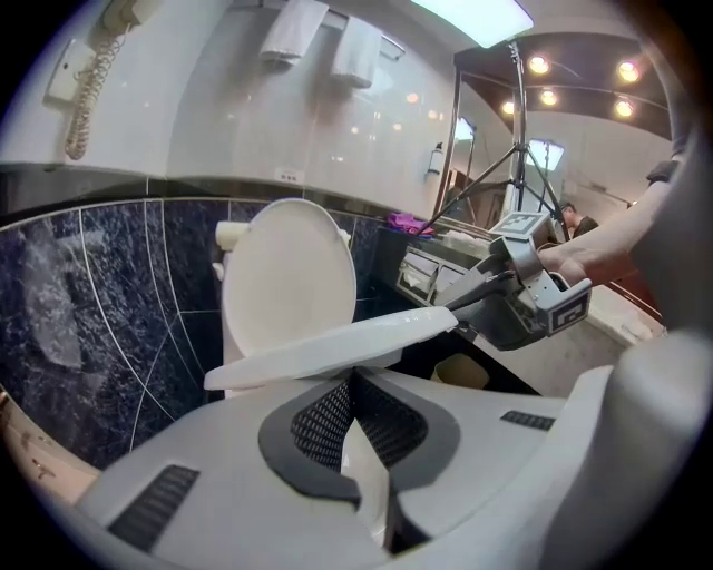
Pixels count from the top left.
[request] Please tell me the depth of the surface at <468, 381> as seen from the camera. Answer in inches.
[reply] 26.7 inches.
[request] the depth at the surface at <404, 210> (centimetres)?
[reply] 75.2 centimetres.
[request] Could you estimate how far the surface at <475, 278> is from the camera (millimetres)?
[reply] 179 millimetres.
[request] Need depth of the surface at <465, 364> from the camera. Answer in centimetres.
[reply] 70.8 centimetres.
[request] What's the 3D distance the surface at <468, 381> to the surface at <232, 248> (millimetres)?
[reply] 1117 millimetres.
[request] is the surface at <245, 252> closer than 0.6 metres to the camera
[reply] Yes.
